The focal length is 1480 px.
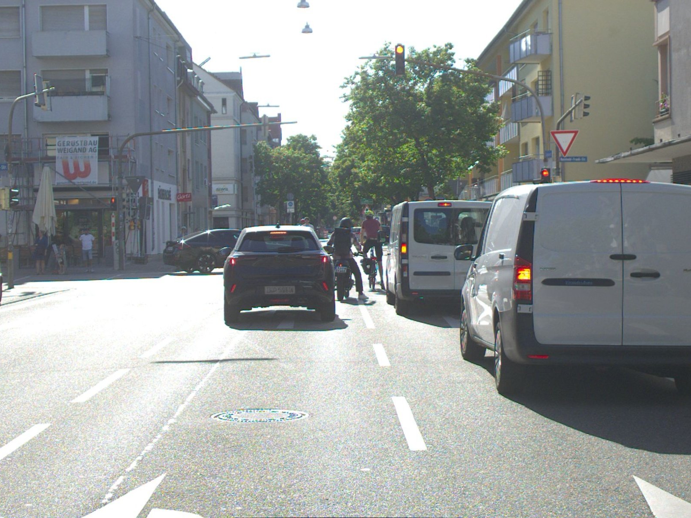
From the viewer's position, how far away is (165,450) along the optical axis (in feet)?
32.5

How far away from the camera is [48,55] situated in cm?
6524

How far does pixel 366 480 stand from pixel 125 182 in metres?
57.5

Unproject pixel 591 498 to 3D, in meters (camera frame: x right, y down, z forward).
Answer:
(1.37, 1.32, 8.24)

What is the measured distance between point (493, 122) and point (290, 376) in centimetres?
6141

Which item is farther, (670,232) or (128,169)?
(128,169)

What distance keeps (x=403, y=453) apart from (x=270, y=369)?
5763mm

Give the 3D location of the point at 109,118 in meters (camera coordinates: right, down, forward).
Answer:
(-10.21, -6.08, 64.06)

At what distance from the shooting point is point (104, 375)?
50.1ft

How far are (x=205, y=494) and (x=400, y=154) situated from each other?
6963 cm

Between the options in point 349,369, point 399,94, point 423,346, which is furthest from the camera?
point 399,94

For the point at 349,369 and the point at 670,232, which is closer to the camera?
the point at 670,232

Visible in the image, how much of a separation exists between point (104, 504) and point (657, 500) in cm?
302

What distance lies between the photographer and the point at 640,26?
65235 mm

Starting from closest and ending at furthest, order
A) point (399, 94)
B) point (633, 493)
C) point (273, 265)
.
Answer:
point (633, 493), point (273, 265), point (399, 94)

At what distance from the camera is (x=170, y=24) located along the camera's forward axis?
241ft

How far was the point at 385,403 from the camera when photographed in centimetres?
1251

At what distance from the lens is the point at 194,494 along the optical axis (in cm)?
826

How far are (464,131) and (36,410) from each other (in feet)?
209

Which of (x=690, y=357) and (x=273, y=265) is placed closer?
(x=690, y=357)

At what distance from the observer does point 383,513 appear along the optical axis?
7747mm

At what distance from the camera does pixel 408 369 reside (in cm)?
1551

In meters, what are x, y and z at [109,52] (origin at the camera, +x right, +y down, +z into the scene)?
(-10.25, -8.90, 64.00)
